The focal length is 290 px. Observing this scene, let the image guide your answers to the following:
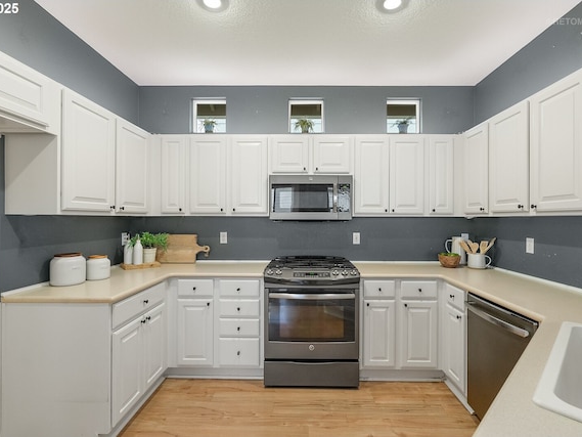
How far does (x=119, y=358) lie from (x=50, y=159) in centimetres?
136

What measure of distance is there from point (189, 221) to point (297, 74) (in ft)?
6.42

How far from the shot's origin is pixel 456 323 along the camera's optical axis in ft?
7.57

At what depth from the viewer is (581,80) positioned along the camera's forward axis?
1550 mm

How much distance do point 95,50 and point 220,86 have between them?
3.74ft

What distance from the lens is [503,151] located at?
2234mm

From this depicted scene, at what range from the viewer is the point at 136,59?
9.05 ft

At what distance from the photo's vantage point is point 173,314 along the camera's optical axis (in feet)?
8.70

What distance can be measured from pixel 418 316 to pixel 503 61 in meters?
2.50

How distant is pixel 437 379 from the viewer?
2.60 metres

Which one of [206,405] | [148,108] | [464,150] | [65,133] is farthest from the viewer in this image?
[148,108]

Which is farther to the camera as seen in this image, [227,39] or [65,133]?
[227,39]

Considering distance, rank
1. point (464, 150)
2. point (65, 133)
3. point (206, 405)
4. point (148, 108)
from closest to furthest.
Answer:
1. point (65, 133)
2. point (206, 405)
3. point (464, 150)
4. point (148, 108)

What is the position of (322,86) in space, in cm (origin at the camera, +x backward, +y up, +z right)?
(-322, 147, 36)

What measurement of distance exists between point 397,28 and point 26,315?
3218mm

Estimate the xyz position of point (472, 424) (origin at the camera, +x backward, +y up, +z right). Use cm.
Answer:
(-205, -148, 130)

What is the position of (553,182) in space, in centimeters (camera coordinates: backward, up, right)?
(-175, 22, 163)

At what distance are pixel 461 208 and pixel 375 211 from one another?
2.78 ft

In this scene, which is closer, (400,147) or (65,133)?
(65,133)

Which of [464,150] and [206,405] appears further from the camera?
[464,150]

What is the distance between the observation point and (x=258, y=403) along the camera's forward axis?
232cm

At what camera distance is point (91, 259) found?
2361mm

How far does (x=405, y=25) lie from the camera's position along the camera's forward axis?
7.13 feet
